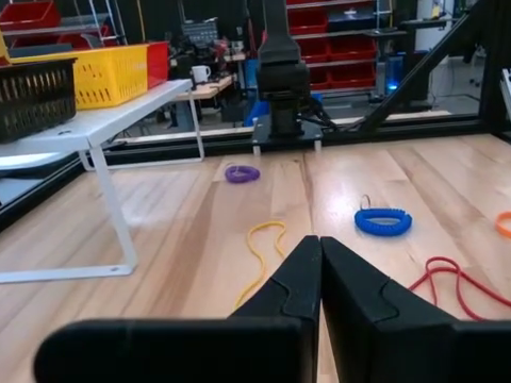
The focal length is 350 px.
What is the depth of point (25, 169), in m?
1.56
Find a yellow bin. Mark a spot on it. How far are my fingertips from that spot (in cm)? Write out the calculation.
Where the fingertips would meet: at (321, 254), depth ≈ 11.0 cm
Yellow bin: at (110, 68), depth ≈ 35.3 cm
Ahead = object depth - fingertip depth = 35.3 - 11.0 = 24.3 cm
Right of the fingertips ≈ -19.5 cm
Down from the fingertips ≈ -14.9 cm
Total distance = √(ahead² + right² + down²) = √(24.3² + (-19.5)² + (-14.9)²) = 34.5 cm
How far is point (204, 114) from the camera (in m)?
2.45
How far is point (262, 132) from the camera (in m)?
0.64
